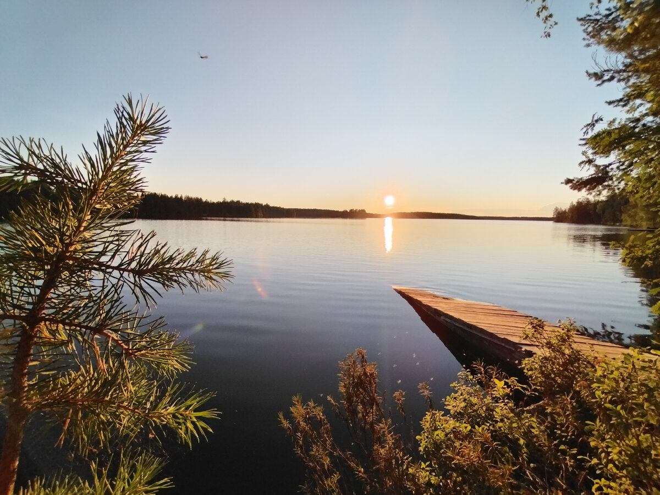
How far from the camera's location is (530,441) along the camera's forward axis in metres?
3.38

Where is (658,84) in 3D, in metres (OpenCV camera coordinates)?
(6.55, -3.26, 6.68)

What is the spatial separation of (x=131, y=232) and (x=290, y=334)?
42.1ft

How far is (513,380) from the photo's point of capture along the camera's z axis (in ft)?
14.6

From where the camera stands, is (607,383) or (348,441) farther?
(348,441)

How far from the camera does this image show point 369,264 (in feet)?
107

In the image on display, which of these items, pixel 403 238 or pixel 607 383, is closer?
pixel 607 383

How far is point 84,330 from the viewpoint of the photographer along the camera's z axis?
121cm

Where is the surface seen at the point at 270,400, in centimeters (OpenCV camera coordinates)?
(-152, 388, 851)

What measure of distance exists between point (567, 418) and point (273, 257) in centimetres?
3203

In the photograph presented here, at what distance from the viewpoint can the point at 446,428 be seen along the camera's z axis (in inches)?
158

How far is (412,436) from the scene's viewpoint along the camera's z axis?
6.91 metres

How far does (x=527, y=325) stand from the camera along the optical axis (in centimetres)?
528

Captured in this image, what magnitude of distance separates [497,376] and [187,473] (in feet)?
18.6

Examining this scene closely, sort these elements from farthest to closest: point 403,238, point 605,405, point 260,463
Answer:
1. point 403,238
2. point 260,463
3. point 605,405

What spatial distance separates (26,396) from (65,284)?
372 mm

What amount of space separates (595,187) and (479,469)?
16199 mm

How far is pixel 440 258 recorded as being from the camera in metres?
38.6

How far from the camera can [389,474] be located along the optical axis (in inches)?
153

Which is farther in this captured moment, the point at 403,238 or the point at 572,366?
the point at 403,238

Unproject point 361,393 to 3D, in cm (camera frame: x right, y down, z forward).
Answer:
(43, 197, 450)

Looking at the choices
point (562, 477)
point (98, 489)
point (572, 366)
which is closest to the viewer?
point (98, 489)

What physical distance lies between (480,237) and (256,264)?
194ft
